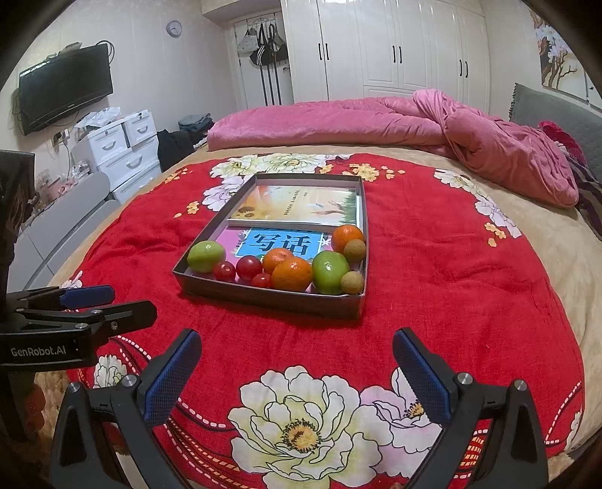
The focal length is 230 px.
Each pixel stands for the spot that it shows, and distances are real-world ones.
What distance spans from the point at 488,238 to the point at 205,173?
26.10 inches

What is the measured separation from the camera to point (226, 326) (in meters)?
0.233

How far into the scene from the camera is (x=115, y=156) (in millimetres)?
976

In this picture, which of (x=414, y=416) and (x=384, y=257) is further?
(x=384, y=257)

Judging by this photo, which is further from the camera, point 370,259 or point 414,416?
point 370,259

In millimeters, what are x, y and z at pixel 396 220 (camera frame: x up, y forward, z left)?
(68, 339, -156)

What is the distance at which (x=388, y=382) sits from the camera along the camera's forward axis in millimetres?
167

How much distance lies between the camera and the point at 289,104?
2.752 meters

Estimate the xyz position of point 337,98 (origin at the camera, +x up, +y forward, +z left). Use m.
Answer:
(1.868, 2.111, -0.443)

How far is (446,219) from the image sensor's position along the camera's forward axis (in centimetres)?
32.5

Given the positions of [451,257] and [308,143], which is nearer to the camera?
[451,257]

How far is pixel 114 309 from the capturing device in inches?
4.15

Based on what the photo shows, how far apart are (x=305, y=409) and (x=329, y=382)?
3.2 cm

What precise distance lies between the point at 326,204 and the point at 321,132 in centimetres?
47.0

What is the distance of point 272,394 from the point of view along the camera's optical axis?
0.177 metres

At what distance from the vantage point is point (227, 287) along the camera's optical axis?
23.6 cm

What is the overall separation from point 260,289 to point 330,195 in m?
0.256

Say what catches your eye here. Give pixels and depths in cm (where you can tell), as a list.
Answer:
- shallow grey box (263, 297): 23.4 cm
- wall TV (64, 88)
- pink quilt (414, 124): 62.8 cm
